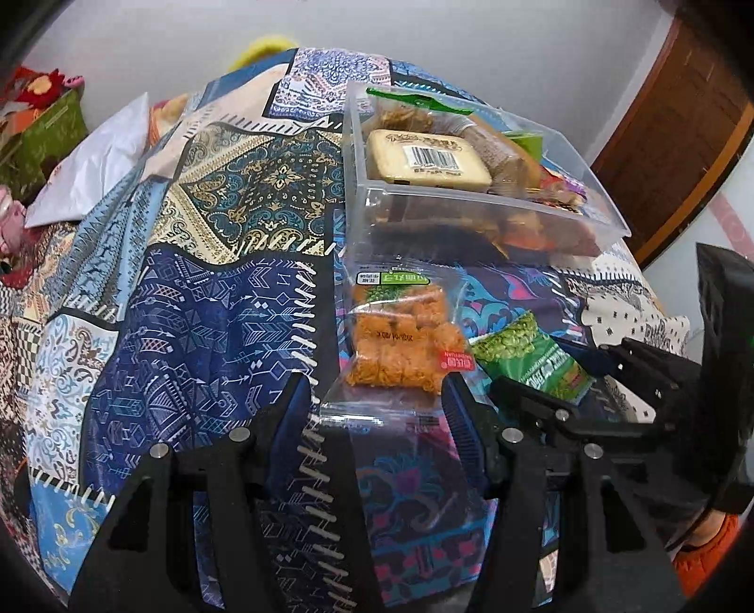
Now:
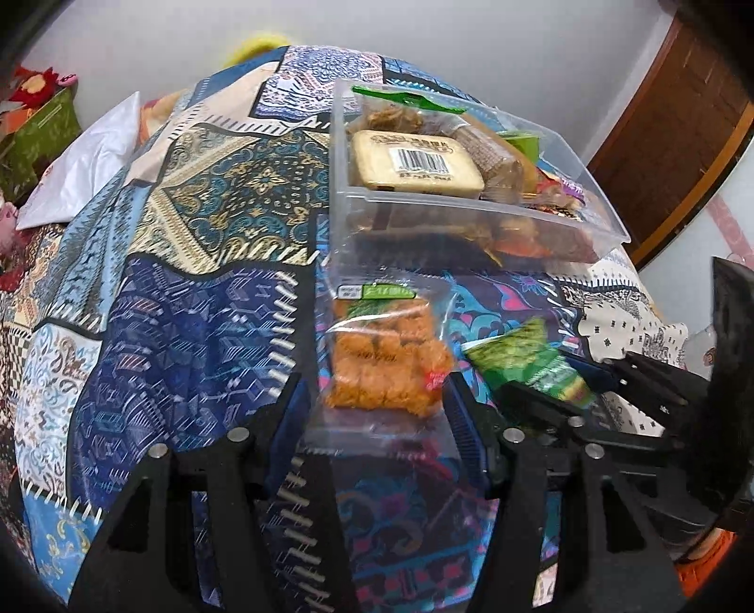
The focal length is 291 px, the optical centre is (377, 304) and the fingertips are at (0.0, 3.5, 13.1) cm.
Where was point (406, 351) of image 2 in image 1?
[421, 334]
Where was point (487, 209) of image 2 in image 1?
[494, 202]
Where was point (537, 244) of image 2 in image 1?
[542, 237]
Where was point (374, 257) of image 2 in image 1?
[389, 248]
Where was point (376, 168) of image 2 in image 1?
[392, 164]
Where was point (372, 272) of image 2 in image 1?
[388, 261]
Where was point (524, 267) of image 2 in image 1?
[530, 260]
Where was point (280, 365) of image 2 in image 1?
[301, 347]
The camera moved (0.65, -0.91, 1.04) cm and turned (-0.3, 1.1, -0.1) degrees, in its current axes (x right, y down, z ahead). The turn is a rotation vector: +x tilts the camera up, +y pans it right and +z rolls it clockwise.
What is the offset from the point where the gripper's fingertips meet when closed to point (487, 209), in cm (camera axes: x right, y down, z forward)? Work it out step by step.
In image 1: (494, 202)
Lens distortion: too large to triangulate
Depth ~ 14.6 cm
Right of the camera ~ 6.1 cm
Down from the camera ~ -5.3 cm
From the fingertips = (right, down, depth) - fingertips = (6.1, -5.3, 14.6) - (0.0, 3.5, 13.1) = (6.1, -8.8, 1.5) cm
Between the fingers? no
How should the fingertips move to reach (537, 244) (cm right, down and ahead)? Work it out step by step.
In image 1: (542, 237)
Lens distortion: too large to triangulate
Depth ~ 18.8 cm
Right of the camera ~ 11.9 cm
Down from the camera ~ -4.5 cm
From the fingertips = (right, down, depth) - fingertips = (11.9, -4.5, 18.8) - (0.0, 3.5, 13.1) = (11.9, -8.0, 5.7) cm
Between the fingers? no
